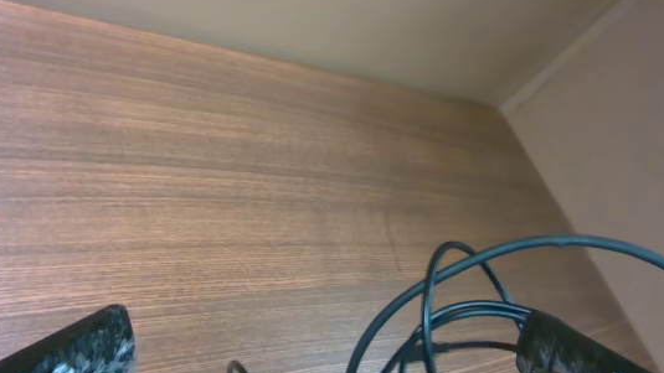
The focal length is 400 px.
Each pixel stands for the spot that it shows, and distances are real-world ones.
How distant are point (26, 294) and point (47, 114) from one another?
0.197 m

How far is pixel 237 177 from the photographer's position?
493mm

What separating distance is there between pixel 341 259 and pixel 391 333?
105mm

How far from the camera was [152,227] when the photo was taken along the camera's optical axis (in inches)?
16.03

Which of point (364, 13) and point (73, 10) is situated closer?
point (73, 10)

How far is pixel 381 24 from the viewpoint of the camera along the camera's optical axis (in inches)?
26.64

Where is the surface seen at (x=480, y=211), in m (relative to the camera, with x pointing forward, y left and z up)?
(0.695, -0.258, -0.043)

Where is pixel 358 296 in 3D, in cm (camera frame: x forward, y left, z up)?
(47.8, -3.1, -13.2)

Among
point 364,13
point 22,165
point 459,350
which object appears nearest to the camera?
point 22,165

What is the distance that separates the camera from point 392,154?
66.9cm

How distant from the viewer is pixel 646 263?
709mm

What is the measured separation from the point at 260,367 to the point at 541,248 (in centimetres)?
56.4

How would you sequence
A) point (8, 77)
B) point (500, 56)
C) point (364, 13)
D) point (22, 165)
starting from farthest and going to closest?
1. point (500, 56)
2. point (364, 13)
3. point (8, 77)
4. point (22, 165)

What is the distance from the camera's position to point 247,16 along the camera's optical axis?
1.970ft

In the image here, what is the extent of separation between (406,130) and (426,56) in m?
0.158

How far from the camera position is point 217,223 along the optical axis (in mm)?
445

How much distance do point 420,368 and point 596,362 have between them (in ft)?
1.435

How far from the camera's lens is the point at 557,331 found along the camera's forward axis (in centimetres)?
8.1

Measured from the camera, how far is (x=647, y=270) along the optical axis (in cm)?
70.7

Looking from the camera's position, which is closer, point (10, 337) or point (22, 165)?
point (10, 337)

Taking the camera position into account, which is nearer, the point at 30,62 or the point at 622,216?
the point at 30,62

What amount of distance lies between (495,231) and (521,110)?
38.5cm

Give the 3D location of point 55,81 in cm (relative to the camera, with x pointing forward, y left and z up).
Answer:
(44.8, 31.2, 11.9)
